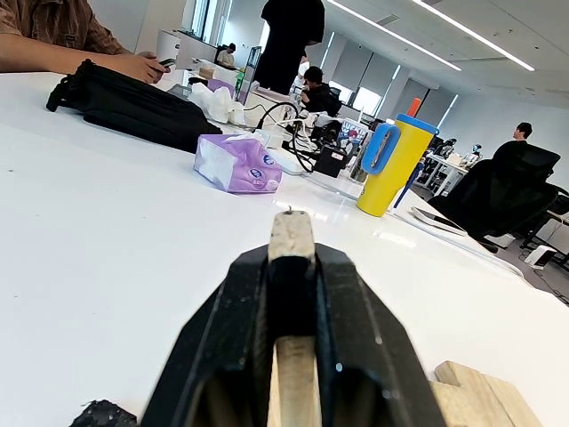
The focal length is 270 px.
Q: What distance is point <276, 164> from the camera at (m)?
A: 0.48
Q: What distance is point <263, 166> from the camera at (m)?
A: 0.47
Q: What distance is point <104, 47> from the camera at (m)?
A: 0.96
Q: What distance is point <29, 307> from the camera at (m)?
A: 0.17
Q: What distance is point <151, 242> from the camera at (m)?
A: 0.26
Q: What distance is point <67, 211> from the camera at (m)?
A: 0.25
